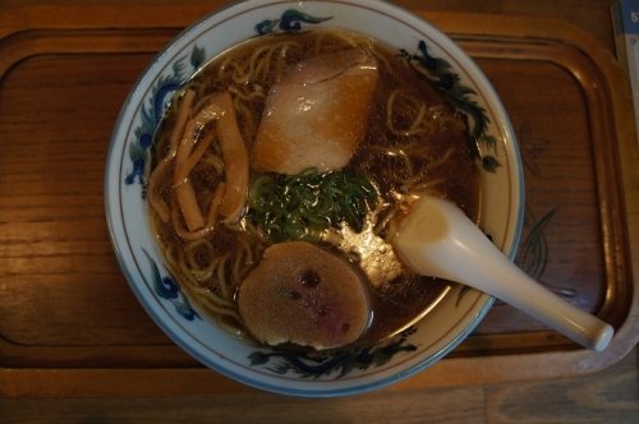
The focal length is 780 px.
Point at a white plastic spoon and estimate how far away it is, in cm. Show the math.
Pixel: (487, 270)
Edge pixels: (403, 219), (607, 344)
Apparent size = sqrt((607 - 403)^2 + (344 - 219)^2) = 239 px
Physical size: about 11.9 cm
Distance = focal length * physical size / apparent size = 780 * 11.9 / 239 = 38.8 cm
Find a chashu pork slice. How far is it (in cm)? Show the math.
Pixel: (304, 298)
Edge pixels: (240, 287), (369, 309)
Apparent size = sqrt((369 - 240)^2 + (309 - 287)^2) = 131 px
Physical size: about 7.0 cm
Distance = focal length * physical size / apparent size = 780 * 7.0 / 131 = 41.7 cm
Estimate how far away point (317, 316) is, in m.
0.41
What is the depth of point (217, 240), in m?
0.43
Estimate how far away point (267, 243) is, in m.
0.43
